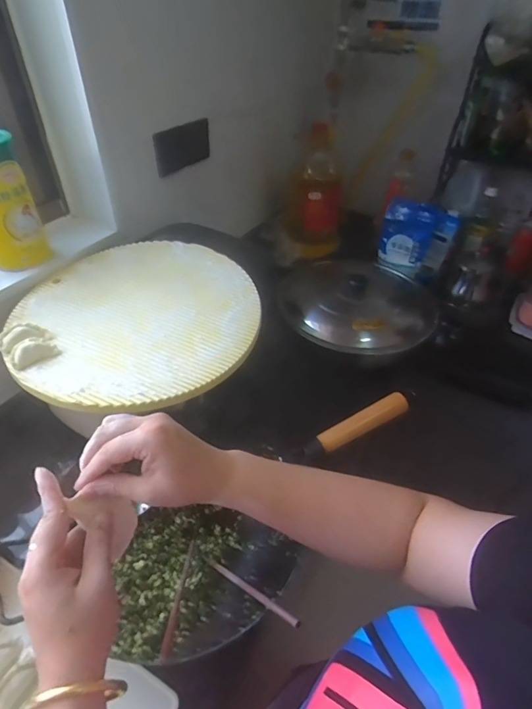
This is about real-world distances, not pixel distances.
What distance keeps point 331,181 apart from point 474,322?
0.498 m

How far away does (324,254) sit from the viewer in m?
1.333

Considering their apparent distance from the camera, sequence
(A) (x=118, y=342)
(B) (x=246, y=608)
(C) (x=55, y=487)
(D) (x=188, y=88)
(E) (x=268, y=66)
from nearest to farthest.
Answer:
(C) (x=55, y=487), (B) (x=246, y=608), (A) (x=118, y=342), (E) (x=268, y=66), (D) (x=188, y=88)

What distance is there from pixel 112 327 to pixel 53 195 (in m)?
0.383

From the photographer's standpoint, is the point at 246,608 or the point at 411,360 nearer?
the point at 246,608

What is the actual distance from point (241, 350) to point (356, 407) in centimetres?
50.7

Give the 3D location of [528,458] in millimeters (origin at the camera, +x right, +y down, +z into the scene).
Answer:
(601, 238, 960)

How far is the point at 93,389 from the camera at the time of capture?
22.28 inches

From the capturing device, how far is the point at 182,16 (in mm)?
1284

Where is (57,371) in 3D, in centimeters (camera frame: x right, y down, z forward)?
(-29.2, 2.4, 58.7)

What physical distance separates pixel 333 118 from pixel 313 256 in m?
0.391

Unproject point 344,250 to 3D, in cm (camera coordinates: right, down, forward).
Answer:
(24.6, -32.6, 131.0)

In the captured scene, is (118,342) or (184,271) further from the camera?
(184,271)

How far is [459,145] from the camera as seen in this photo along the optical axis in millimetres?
1115

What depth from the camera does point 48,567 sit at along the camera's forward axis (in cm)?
27.8

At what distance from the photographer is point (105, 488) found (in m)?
0.318

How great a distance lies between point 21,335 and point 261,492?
46.4 centimetres

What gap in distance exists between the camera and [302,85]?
1.158 meters

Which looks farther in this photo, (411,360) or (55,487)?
(411,360)

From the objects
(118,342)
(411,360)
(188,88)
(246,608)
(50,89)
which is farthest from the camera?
(188,88)

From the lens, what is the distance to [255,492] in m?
0.348

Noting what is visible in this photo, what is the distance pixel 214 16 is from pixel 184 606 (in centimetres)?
151.3

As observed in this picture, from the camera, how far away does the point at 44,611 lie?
0.859 ft
